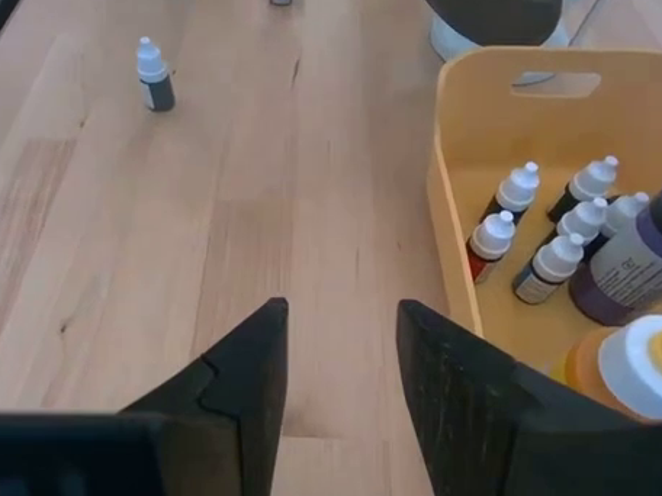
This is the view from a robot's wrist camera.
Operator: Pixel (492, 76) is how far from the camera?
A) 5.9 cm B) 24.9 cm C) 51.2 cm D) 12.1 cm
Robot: B) 24.9 cm
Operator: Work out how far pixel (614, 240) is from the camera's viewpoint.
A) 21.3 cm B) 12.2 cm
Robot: A) 21.3 cm
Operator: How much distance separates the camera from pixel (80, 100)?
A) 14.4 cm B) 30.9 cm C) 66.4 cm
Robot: B) 30.9 cm
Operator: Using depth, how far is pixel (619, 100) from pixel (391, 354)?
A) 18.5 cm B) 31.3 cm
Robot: A) 18.5 cm
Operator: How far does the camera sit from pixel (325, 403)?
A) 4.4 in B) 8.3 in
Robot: B) 8.3 in
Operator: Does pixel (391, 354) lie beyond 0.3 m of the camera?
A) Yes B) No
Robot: B) No
